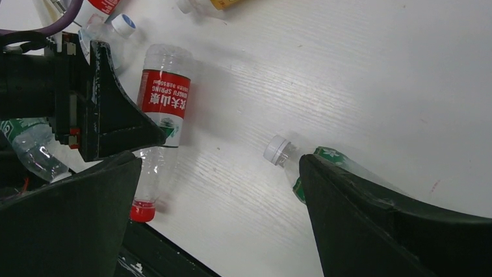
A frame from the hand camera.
<question>If a robot asked for the item further left, in the camera's view, chose wrongly, which did it take, the white cap at (276, 146) or the bottle at (165, 84)?</question>
<answer>the white cap</answer>
<question>If the photo is rotated 180 degrees, on which side of the white cap at (276, 146) does the bottle at (165, 84) appear, left or right?</question>
<answer>right</answer>
<question>Which is nearer to bumping into the bottom border of the picture: the bottle at (165, 84) or the white cap at (276, 146)?</question>
<answer>the white cap</answer>
